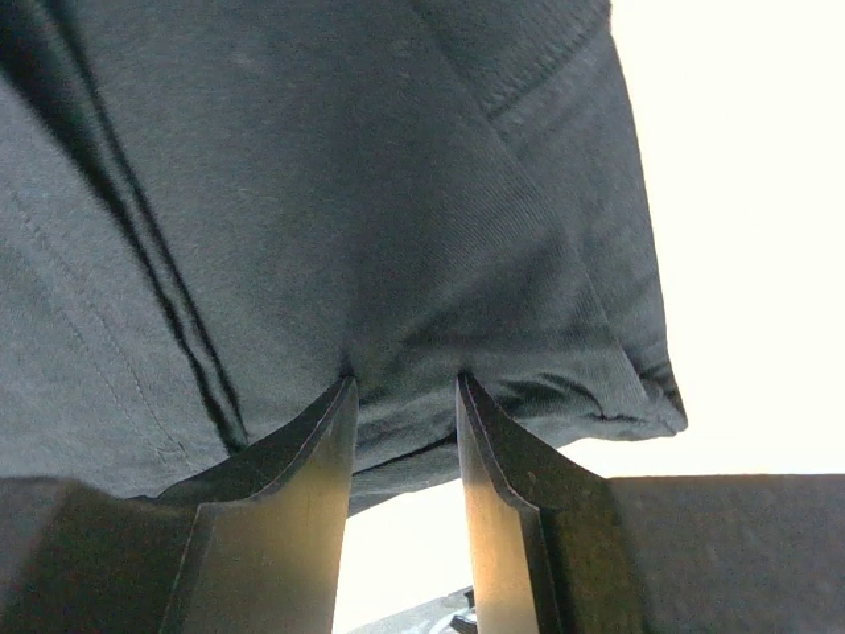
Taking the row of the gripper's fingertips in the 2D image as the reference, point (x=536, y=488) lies below it.
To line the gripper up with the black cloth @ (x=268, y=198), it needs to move 2.9cm left.
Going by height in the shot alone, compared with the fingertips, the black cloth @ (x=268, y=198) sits higher.
